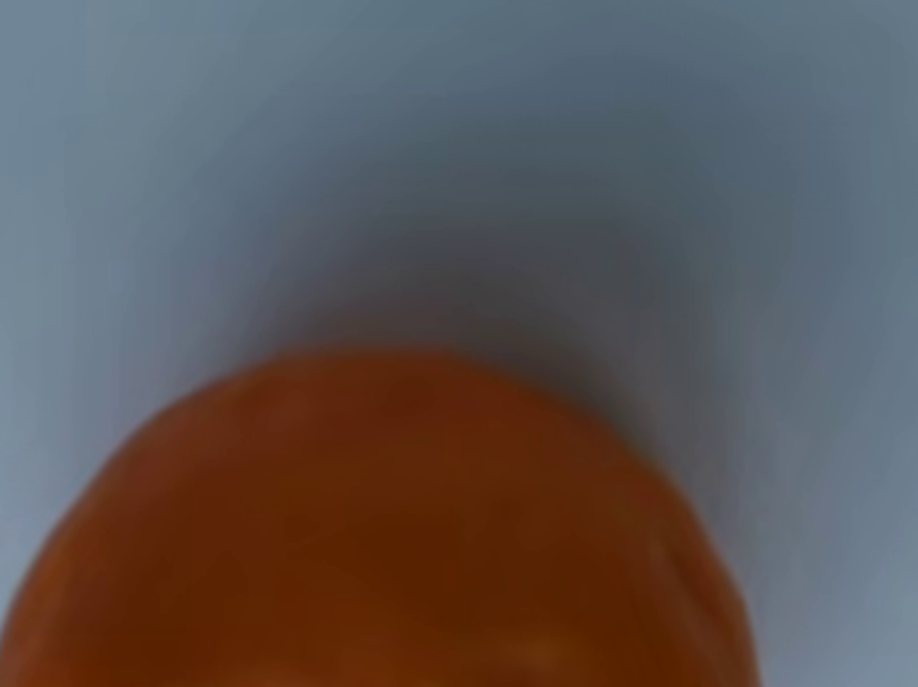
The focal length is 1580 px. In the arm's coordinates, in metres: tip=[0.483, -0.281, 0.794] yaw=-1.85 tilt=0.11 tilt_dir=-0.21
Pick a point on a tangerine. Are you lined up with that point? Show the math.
Tangerine: pixel (372, 614)
Spot straight below the gripper: (496, 550)
Gap right in the image ≈ -0.010 m
Gap up in the image ≈ -0.004 m
Image right, in the arm's axes = (cos(yaw), sin(yaw)) = (cos(-1.85), sin(-1.85)) = (-0.276, -0.961)
Image up, in the arm's axes = (-sin(yaw), cos(yaw)) = (0.961, -0.276)
Move = gap right · image right + gap up · image up = -0.010 · (-0.276, -0.961) + (-0.004) · (0.961, -0.276) = (-0.001, 0.011) m
Target = tip + move = (0.483, -0.281) + (-0.001, 0.011) = (0.482, -0.270) m
Length of the move = √((-0.001)² + 0.011²) = 0.011 m
Lined up (within 0.02 m)? 0.011 < 0.02, so yes
